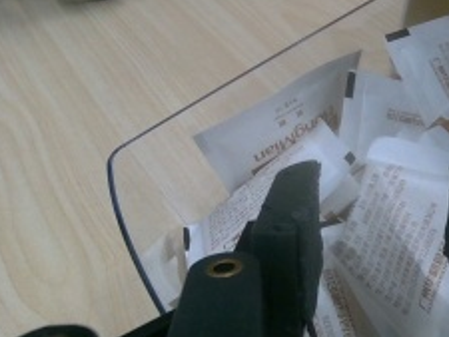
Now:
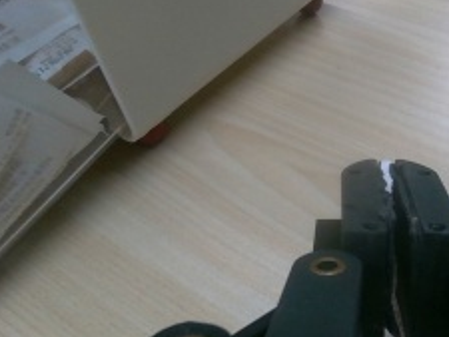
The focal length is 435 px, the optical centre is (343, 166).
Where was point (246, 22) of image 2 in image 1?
out of view
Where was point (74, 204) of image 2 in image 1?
out of view
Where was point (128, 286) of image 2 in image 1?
out of view
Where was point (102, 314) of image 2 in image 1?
out of view
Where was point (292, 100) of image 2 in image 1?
out of view
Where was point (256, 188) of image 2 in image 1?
out of view
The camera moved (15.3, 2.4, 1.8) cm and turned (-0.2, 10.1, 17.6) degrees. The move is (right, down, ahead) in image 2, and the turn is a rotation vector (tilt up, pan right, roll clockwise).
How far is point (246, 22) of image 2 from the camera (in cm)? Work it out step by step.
Match in image 1: out of view, so can't triangulate
Depth ≈ 18.7 cm
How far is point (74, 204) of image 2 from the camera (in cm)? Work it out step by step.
Match in image 1: out of view, so can't triangulate
Depth ≈ 16.2 cm
